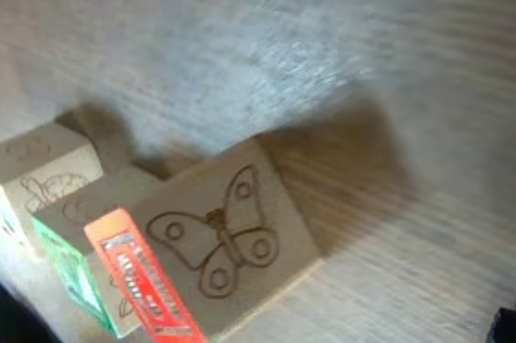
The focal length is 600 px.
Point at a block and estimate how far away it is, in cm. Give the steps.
Location: (204, 250)
Endpoints: (126, 298), (294, 206)
Span in the image = √((294 - 126)² + (298 - 206)²) = 192 px
Actual span ≈ 3.8 cm
Depth = focal length · actual span / span in the image = 600 · 3.8 / 192 = 11.9 cm
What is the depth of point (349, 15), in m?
0.09
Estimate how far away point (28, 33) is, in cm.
18.3
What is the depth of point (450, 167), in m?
0.09
